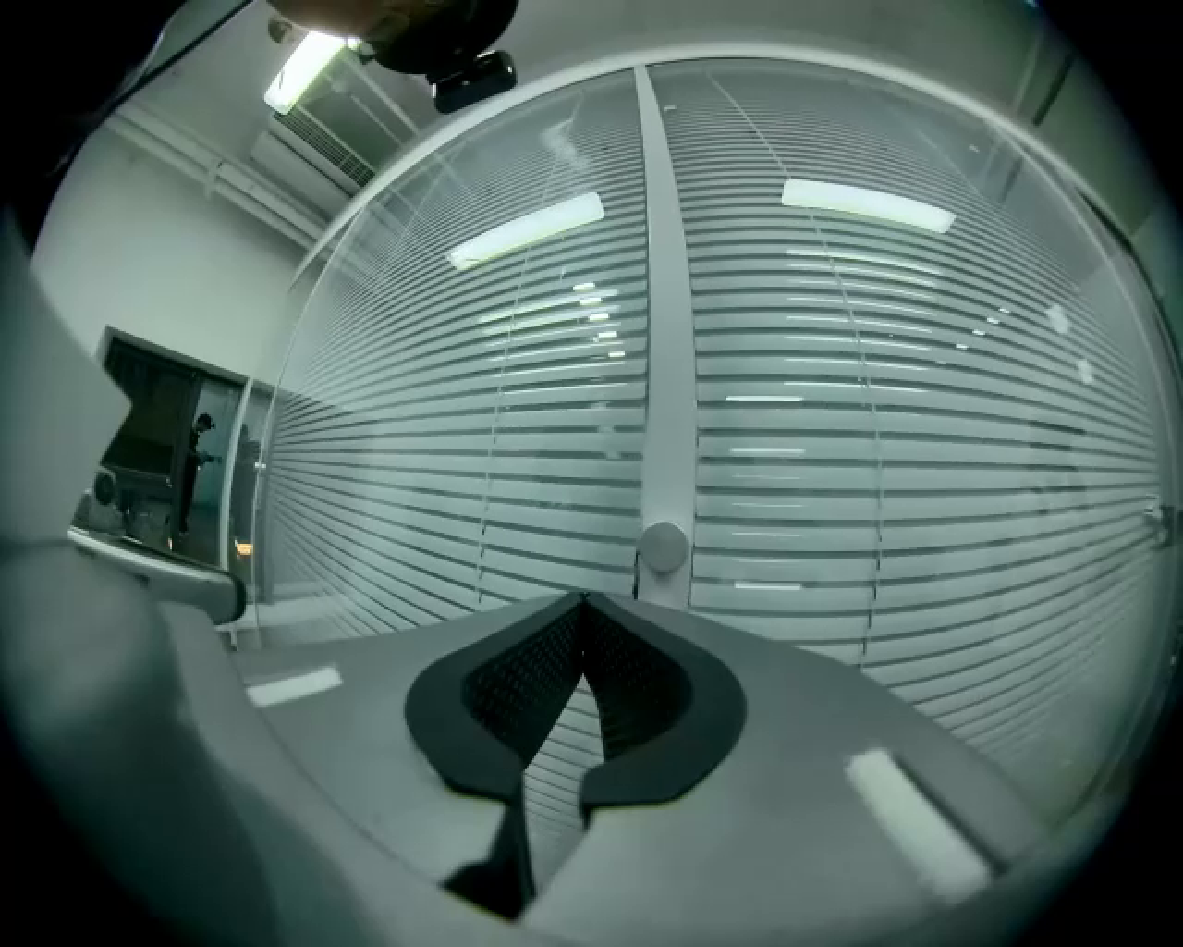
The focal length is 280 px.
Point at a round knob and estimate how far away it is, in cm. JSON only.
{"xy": [664, 546], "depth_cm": 16.5}
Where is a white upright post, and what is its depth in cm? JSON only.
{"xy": [660, 333], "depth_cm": 19.4}
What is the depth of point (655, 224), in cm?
21.1
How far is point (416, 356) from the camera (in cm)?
33.8
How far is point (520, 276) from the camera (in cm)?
29.4
